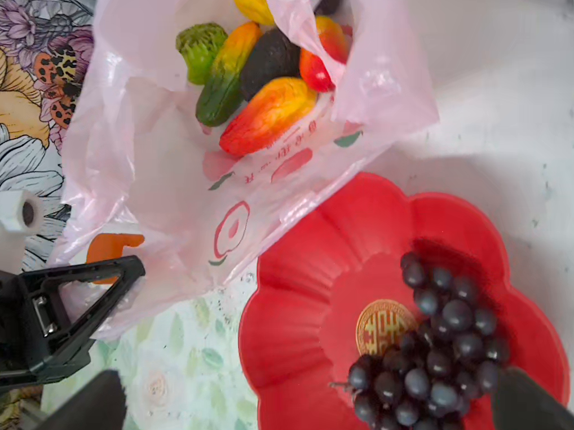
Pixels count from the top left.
- Is the grapes located at (435,359) found to the left or right of the red plate located at (304,284) in this wrist-cam image?
A) left
B) right
- B
- For the avocado located at (270,60) to end up at the grapes located at (435,359), does it shift right or left?
A) right
B) left
- A
- Based on the image, should the gripper go right or left to line up with the mango located at (268,114)?
A) left
B) right
- A
- Looking at this image, if the gripper moves 20 centimeters forward, will the fingertips travel beyond the mango located at (268,114)?
A) No
B) Yes
- A
